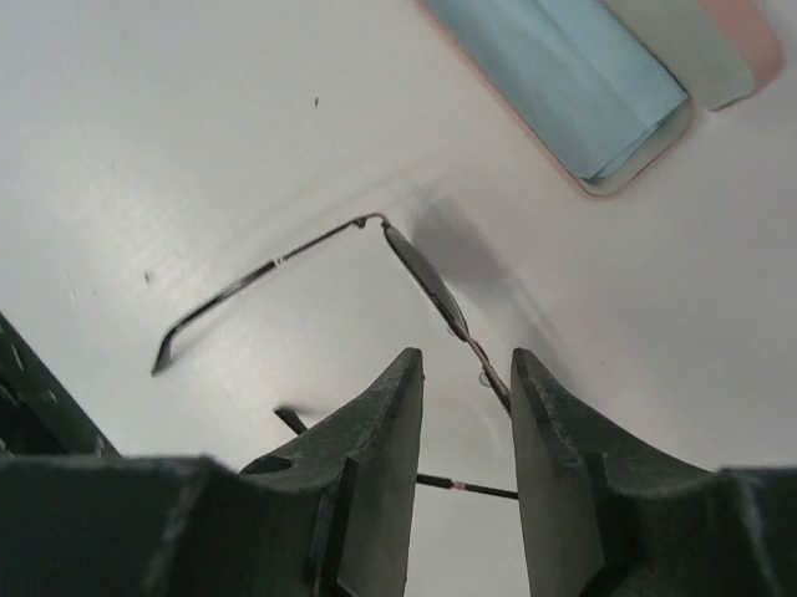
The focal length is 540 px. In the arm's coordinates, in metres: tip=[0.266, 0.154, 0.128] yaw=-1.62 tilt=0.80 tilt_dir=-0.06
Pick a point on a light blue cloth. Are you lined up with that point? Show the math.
Light blue cloth: pixel (590, 90)
Going straight down, the gripper lands at: (464, 310)
Gap right in the picture ≈ 0.062 m
Gap up in the picture ≈ 0.108 m
Picture right, in the arm's axes = (cos(yaw), sin(yaw)) = (cos(-1.62), sin(-1.62)) = (-0.049, -0.999)
Picture up, in the arm's axes = (-sin(yaw), cos(yaw)) = (0.999, -0.049)
Move = gap right × picture right + gap up × picture up = 0.062 × (-0.049, -0.999) + 0.108 × (0.999, -0.049) = (0.105, -0.067) m
Target = tip + move = (0.266, 0.154) + (0.105, -0.067) = (0.371, 0.087) m
Distance to move = √(0.105² + (-0.067)²) = 0.125 m
Lined up (within 0.02 m)? 0.125 ≥ 0.02, so no
